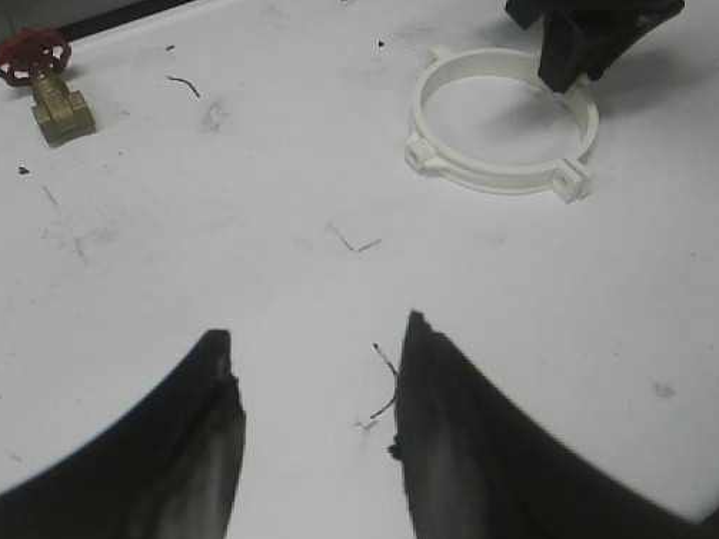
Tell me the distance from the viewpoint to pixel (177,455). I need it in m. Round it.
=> about 0.08 m
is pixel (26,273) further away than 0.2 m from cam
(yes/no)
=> yes
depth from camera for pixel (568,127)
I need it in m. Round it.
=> about 0.48 m
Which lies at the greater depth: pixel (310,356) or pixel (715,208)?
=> pixel (715,208)
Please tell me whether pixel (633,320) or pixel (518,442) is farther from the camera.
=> pixel (633,320)
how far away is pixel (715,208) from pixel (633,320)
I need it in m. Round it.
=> about 0.11 m
